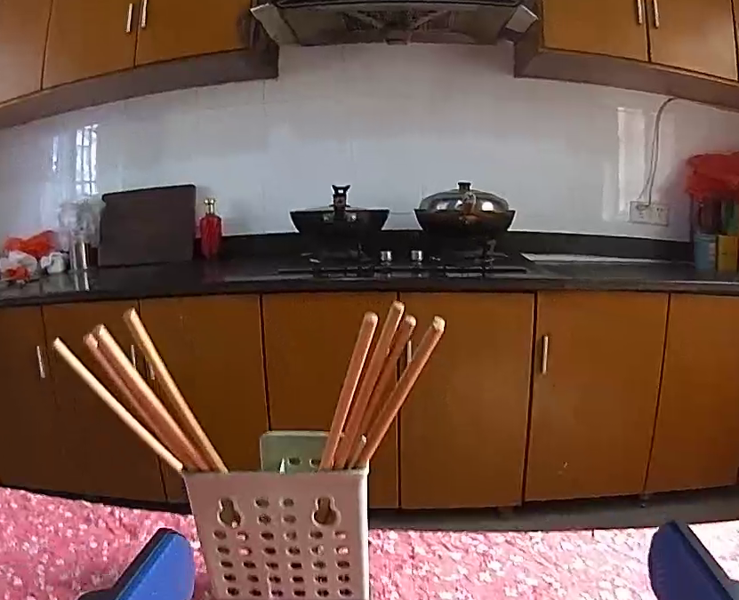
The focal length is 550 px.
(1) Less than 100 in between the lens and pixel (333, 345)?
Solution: yes
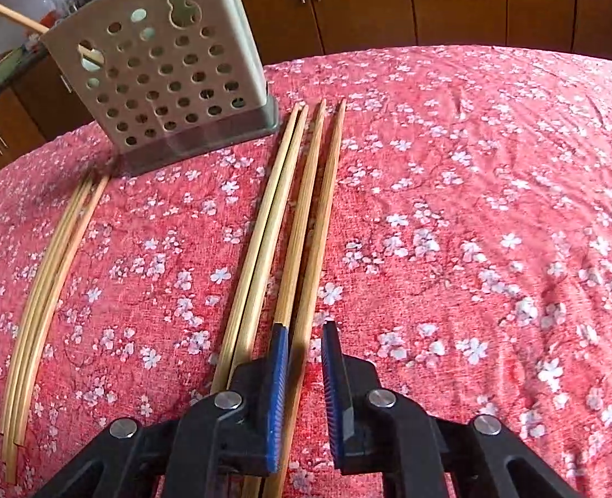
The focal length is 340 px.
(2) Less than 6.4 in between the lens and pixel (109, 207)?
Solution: no
